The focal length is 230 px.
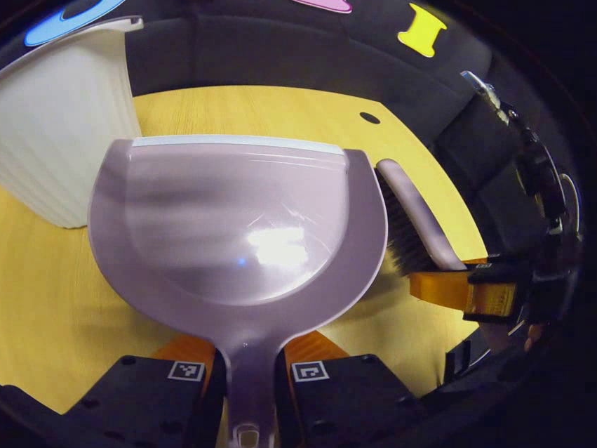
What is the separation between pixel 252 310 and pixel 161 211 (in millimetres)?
99

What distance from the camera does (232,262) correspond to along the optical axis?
141mm

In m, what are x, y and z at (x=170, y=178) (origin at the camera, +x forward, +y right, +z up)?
(0.140, -0.090, 0.039)

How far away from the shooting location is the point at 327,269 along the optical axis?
0.155 metres

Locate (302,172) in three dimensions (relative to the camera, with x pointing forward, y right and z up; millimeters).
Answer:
(170, 4, 45)

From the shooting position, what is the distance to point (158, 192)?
5.36 inches

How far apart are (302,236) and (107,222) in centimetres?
13.6

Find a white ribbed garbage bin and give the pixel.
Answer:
[45, 125]

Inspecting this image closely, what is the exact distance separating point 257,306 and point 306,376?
0.239 ft

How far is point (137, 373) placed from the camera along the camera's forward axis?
4.9 cm

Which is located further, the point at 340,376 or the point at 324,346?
the point at 324,346

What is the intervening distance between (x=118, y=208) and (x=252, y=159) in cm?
10.6

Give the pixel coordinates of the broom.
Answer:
(417,219)

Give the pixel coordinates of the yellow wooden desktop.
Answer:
[31,293]

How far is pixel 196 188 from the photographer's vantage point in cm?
14.6

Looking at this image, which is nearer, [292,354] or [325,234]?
[292,354]

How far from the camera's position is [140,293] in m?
0.097

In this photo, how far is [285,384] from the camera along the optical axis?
6.7 cm

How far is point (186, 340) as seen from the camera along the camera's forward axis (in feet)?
0.299

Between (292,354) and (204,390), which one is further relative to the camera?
(292,354)

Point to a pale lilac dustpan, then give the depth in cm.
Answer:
(238,223), 15.0 cm
